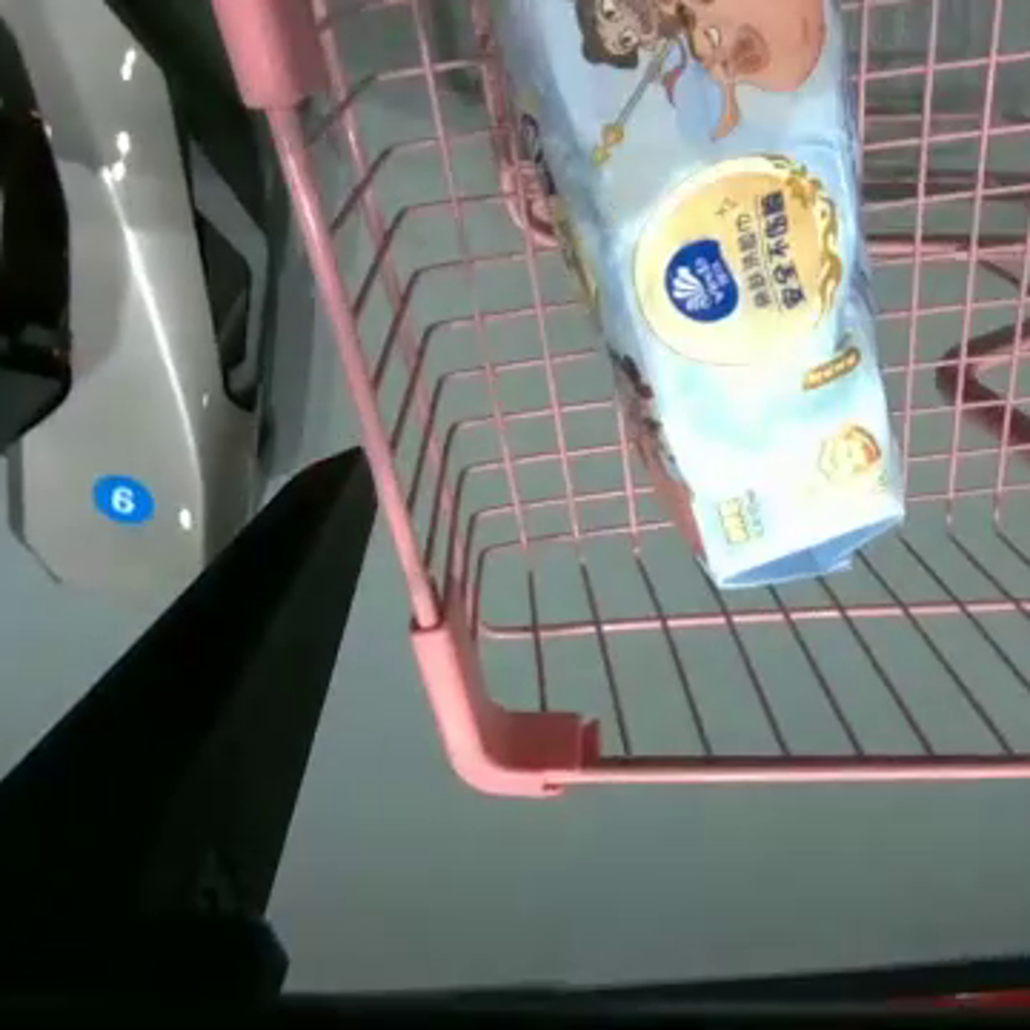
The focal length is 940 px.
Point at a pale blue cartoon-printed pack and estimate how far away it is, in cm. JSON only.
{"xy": [679, 95], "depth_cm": 22.4}
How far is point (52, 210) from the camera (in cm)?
73.2
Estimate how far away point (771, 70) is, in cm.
22.5
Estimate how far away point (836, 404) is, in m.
0.278
